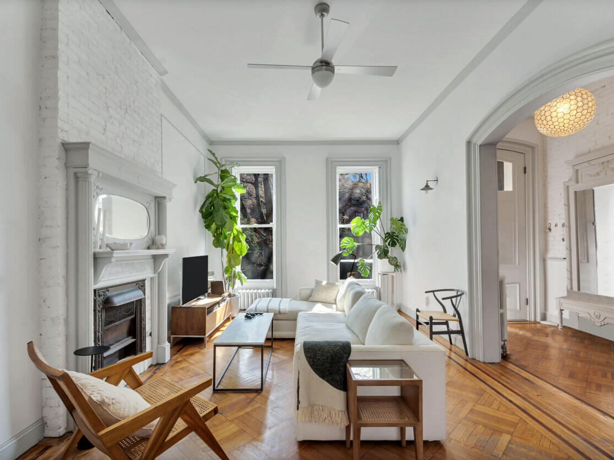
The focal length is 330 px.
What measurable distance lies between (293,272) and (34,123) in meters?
4.84

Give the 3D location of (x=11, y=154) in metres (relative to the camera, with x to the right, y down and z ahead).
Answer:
(-1.87, -0.48, 2.01)

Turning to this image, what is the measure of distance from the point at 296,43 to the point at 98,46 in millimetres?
1771

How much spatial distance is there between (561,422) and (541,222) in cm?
388

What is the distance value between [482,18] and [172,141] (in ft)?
12.6

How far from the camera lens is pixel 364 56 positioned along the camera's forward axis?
3615 mm

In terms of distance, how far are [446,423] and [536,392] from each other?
43.6 inches

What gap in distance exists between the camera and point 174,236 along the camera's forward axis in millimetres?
4501

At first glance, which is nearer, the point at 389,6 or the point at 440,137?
the point at 389,6

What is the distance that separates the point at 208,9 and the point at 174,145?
2.22 metres

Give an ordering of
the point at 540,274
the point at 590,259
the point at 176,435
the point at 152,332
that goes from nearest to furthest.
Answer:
the point at 176,435 < the point at 152,332 < the point at 590,259 < the point at 540,274

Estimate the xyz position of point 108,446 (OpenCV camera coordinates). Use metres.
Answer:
(-0.91, 0.98, 1.46)

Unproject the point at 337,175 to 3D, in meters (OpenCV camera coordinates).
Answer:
(0.62, -1.13, 6.72)

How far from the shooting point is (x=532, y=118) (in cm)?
540

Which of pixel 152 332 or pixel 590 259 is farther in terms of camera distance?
pixel 590 259

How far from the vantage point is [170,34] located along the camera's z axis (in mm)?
3120

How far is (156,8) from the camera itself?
2.75 metres

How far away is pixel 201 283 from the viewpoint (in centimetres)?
493

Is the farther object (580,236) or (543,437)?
(580,236)

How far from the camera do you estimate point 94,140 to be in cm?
263

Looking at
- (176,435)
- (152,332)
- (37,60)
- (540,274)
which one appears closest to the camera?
(176,435)

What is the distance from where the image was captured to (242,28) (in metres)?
3.03

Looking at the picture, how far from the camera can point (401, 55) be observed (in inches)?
142
